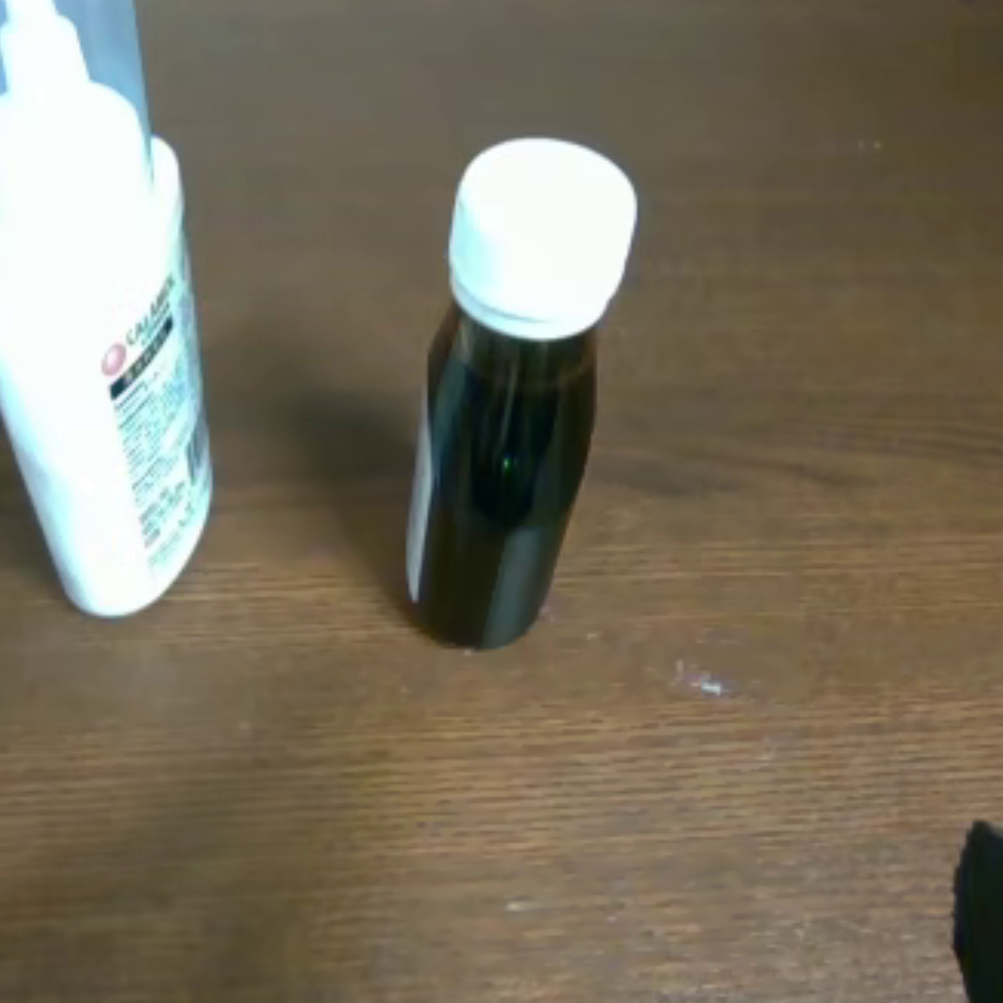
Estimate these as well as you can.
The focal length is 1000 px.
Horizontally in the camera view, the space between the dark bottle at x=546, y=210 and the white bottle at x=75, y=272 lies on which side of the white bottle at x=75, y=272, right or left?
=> right
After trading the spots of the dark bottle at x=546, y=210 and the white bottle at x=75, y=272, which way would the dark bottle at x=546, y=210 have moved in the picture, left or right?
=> left
